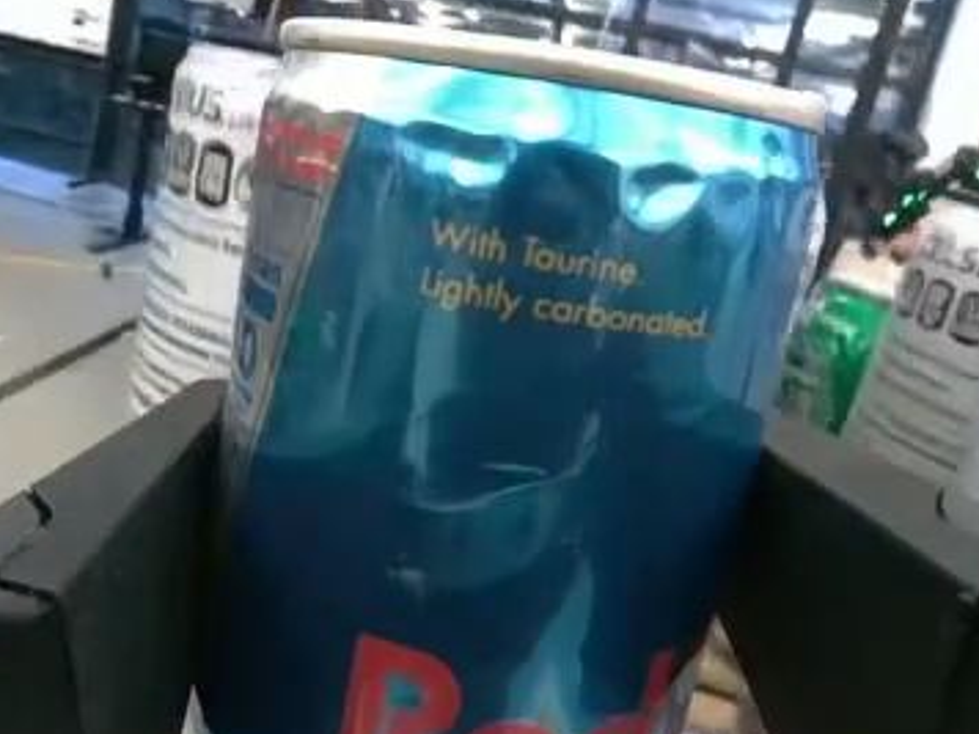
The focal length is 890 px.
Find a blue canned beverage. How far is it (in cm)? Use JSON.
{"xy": [515, 394], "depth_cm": 7.0}
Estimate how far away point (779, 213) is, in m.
0.074
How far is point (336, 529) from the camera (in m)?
0.074
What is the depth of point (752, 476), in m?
0.084
